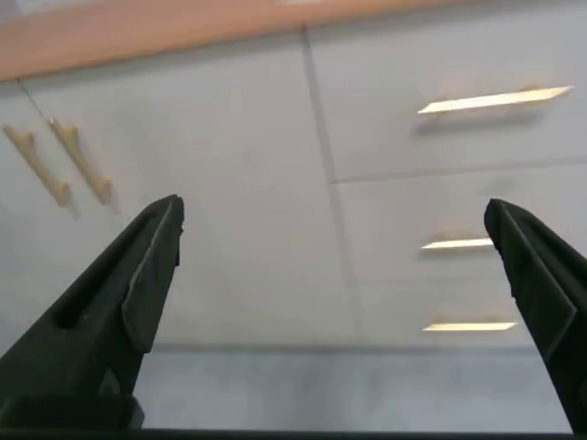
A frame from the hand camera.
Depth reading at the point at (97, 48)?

495 mm

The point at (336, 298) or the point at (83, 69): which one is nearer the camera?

The point at (83, 69)

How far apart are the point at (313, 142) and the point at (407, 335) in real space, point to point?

511 mm

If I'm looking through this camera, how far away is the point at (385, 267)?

712 mm

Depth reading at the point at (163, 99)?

543 mm

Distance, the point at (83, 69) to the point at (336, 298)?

567 mm

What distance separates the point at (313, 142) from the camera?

558 mm

